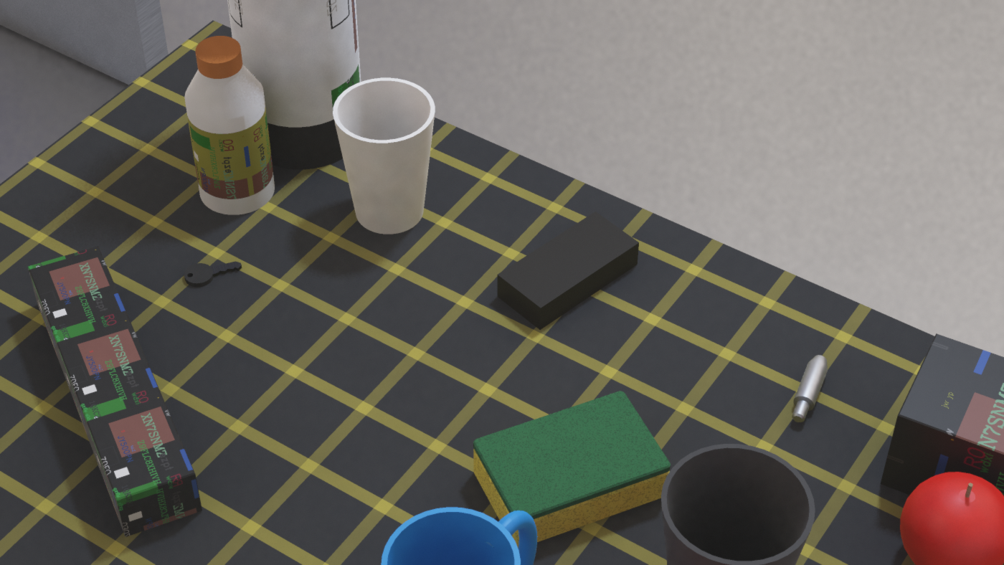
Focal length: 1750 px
Operator: Does the cup at <386, 163> have a width larger than 10 cm?
Robot: No.
Operator: Wider than 8 cm? I mean the box at <115, 392>.
Robot: No.
Operator: Tell me how wide the bottle at <229, 130> is. [cm] Digits only.
Robot: 5.2
